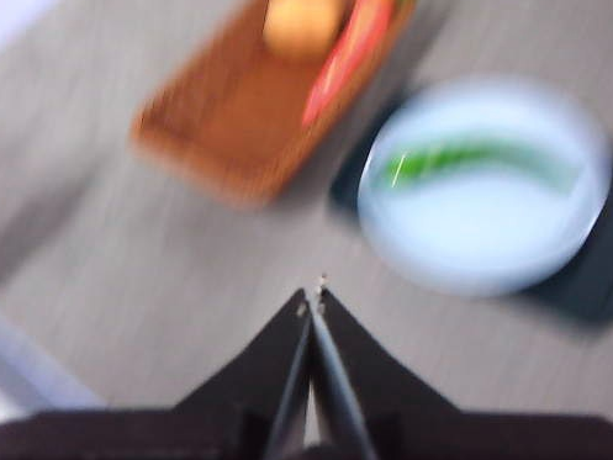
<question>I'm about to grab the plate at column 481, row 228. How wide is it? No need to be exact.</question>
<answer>20 cm</answer>
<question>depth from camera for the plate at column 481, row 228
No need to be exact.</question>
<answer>48 cm</answer>
